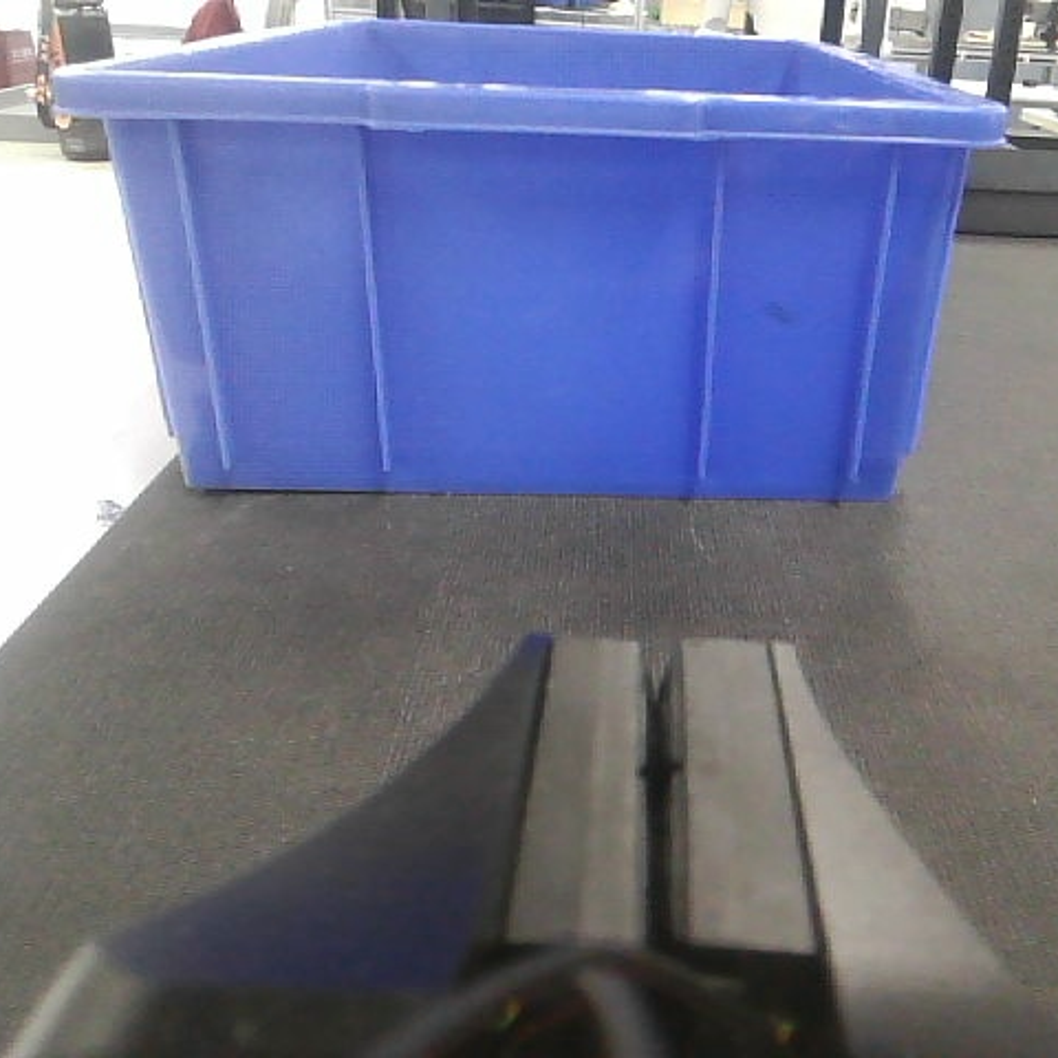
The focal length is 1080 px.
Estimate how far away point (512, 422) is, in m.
0.462
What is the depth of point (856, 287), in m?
0.450
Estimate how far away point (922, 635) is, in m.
0.387
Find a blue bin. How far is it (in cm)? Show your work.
Position in the image: (530, 265)
Edges: (132, 252), (950, 265)
Span in the image = √((950 - 132)² + (265 - 252)²) = 818 px
True span ≈ 32.2 cm
Depth = focal length × true span / span in the image = 1080 × 32.2 / 818 = 42.5 cm
